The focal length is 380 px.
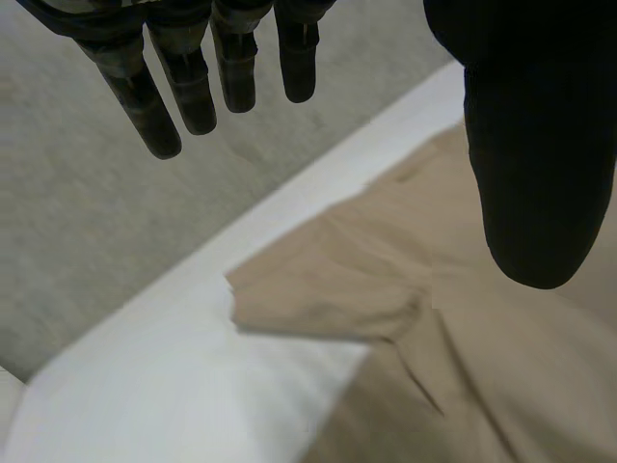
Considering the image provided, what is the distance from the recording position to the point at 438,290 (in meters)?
0.353

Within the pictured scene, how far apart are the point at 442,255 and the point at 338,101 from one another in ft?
1.971

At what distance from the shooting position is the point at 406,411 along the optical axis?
26.5 centimetres

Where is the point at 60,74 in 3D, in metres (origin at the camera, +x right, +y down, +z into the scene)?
(-0.423, -0.272, 0.636)

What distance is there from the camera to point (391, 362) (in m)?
0.306

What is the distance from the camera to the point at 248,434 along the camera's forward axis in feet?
1.047

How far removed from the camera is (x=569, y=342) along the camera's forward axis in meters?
0.249

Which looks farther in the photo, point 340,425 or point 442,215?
point 442,215

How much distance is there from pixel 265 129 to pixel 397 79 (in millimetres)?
381

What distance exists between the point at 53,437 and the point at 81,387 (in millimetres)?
80

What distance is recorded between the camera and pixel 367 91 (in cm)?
91.7

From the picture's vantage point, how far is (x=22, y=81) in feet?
2.019

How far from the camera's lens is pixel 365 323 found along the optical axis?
358 mm

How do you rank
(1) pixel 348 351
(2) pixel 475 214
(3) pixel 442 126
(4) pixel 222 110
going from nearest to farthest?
(1) pixel 348 351, (2) pixel 475 214, (3) pixel 442 126, (4) pixel 222 110

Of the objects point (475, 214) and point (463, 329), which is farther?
point (475, 214)

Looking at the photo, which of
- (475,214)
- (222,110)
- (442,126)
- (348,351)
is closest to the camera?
(348,351)

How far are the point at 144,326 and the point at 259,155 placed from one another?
0.416 meters

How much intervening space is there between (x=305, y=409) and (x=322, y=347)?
0.064 m

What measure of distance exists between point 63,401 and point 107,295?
228 mm

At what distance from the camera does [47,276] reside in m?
0.683

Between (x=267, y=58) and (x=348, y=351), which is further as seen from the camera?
(x=267, y=58)

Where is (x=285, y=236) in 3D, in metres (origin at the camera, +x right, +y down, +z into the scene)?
(-0.038, 0.003, 0.610)

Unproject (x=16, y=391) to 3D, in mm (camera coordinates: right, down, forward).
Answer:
(-508, 271, 651)
